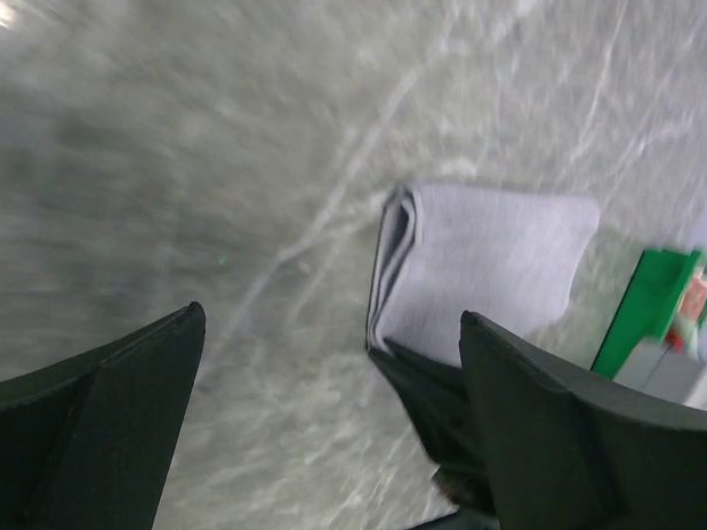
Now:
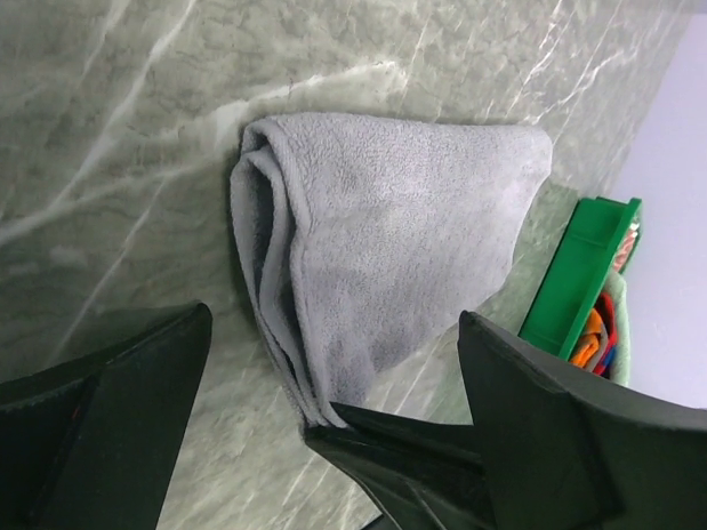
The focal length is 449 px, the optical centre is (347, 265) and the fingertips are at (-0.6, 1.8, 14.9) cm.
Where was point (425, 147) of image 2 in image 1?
[495, 206]
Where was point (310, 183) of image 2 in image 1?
[426, 220]
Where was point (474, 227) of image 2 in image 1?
[533, 264]
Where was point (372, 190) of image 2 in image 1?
[461, 228]
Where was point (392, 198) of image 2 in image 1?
[472, 235]
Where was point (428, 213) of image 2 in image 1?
[497, 248]
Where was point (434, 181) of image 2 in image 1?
[501, 227]
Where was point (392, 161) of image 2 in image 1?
[474, 212]
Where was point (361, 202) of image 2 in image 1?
[453, 235]
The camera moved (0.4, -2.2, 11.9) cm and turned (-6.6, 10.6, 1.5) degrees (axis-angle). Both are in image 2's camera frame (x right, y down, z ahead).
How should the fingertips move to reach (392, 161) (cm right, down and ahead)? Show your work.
Match in image 1: (474, 212)
Lens distortion: small
Without the rotation = (474, 212) rotated by (6.6, -10.6, -1.5) degrees = (387, 159)
Shift in x = 387 − 392 = -5 px, too small to triangulate
Estimated depth ≈ 17.3 cm
Right of the camera = (x − centre x) × depth / focal length = (392 − 347) × 17.3 / 449 = 1.7 cm
Down from the camera = (y − centre y) × depth / focal length = (161 − 265) × 17.3 / 449 = -4.0 cm
From the fingertips = (right, down, depth) − fingertips = (1.7, -4.0, 17.3) − (-0.6, 1.8, 14.9) = (2.3, -5.8, 2.4) cm
Between the fingers? no
